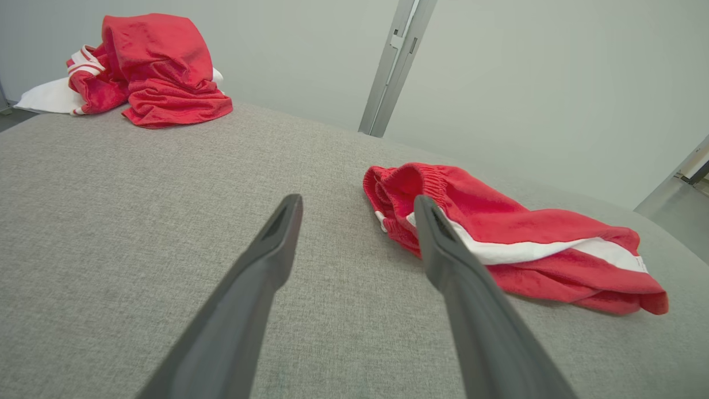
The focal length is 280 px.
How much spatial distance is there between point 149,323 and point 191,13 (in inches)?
27.41

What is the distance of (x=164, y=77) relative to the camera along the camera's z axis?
30.6 cm

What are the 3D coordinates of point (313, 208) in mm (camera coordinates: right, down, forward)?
(-38, 8, 262)

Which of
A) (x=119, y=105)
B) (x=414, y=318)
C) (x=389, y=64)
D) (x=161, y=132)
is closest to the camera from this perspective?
(x=414, y=318)

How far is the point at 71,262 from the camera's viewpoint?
0.547ft

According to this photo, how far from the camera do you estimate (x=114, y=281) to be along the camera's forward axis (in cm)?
16.7

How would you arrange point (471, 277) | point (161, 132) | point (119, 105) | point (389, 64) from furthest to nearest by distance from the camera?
point (389, 64)
point (119, 105)
point (161, 132)
point (471, 277)

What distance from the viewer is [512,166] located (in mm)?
836

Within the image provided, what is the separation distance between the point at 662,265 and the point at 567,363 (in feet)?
1.111

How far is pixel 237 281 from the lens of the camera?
0.069 m

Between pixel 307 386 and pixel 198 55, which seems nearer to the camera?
pixel 307 386

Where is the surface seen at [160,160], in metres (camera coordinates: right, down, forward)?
(-0.182, -0.036, 0.257)

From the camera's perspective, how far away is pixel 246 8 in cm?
58.8

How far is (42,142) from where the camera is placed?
241 millimetres

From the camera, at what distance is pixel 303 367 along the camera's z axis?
0.542ft

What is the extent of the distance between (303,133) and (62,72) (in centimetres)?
76.3

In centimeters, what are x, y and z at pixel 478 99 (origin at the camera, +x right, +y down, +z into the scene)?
(32.0, -25.9, 71.7)

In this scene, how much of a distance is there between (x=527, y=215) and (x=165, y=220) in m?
0.316

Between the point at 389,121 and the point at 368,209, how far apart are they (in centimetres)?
52.5

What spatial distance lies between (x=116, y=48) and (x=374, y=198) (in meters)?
0.329

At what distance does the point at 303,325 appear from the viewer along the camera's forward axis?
0.182 m

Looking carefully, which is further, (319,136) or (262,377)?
(319,136)

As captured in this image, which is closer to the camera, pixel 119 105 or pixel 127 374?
pixel 127 374
